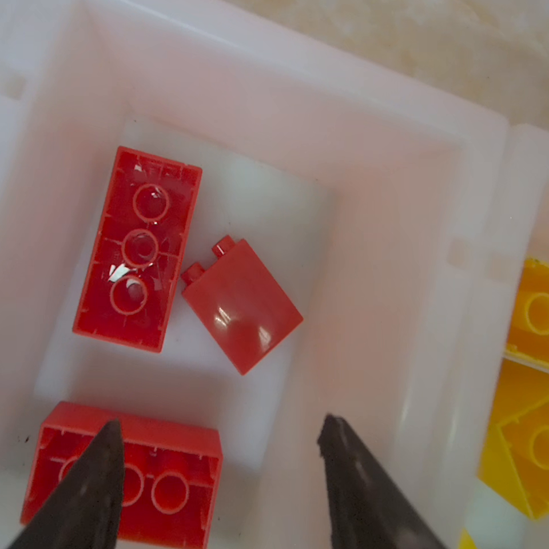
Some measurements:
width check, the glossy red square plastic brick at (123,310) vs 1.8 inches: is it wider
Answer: no
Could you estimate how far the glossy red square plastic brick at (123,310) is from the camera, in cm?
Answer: 13.7
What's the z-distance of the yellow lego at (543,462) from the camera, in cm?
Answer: 12.9
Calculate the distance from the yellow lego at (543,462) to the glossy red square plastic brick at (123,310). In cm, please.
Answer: 15.1
